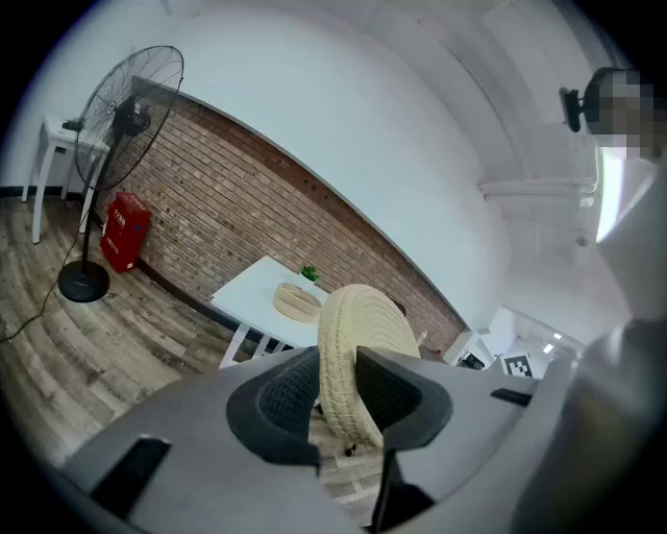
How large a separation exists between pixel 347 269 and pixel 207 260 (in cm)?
115.2

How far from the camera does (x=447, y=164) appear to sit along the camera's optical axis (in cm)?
118.7

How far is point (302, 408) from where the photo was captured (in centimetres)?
7.9

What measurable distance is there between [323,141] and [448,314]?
2.539 metres

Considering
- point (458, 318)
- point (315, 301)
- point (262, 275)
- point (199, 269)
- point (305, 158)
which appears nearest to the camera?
point (315, 301)

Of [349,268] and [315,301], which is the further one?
[349,268]

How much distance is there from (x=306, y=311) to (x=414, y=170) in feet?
4.545

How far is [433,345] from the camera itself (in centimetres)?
206.1

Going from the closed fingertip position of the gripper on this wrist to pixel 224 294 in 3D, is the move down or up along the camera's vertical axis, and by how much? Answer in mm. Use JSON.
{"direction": "down", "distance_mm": 28}

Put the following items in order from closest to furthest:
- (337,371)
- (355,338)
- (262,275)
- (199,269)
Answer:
1. (337,371)
2. (355,338)
3. (262,275)
4. (199,269)

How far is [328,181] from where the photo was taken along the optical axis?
101.1 cm

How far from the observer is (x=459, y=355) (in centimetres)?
206.2

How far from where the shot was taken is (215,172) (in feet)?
2.911

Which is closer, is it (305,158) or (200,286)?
(305,158)

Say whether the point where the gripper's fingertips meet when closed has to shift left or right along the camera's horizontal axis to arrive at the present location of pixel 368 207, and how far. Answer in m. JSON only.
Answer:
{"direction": "right", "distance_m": 0.237}

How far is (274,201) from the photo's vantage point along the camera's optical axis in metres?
1.069

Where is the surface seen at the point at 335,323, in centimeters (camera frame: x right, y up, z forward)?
(-0.1, -4.3, 12.0)

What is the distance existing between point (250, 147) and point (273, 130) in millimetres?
231

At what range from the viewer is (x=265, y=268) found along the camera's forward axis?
35.62 inches

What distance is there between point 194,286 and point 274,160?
3.924 ft

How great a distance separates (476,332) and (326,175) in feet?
10.641

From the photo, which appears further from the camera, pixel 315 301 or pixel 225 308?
pixel 315 301

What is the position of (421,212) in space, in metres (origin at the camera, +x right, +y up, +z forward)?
(0.760, 0.508, 1.252)

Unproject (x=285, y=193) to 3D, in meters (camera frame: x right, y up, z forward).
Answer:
(-0.378, 0.566, 1.074)

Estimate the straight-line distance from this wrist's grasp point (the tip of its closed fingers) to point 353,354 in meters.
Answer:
0.013

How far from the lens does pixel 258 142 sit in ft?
3.001

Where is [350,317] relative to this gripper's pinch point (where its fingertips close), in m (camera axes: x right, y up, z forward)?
(0.005, 0.013, 0.019)
